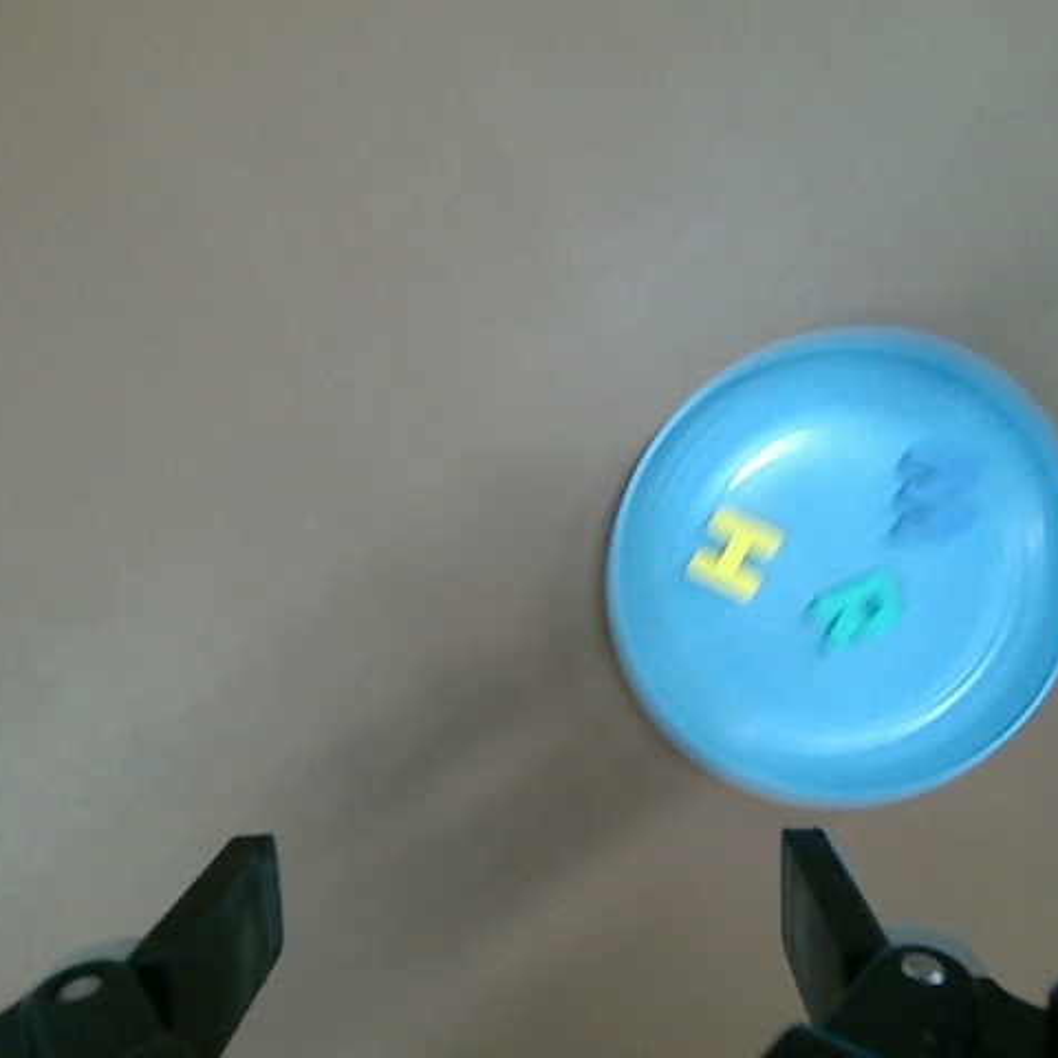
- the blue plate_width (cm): 20.2
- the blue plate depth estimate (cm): 37.4
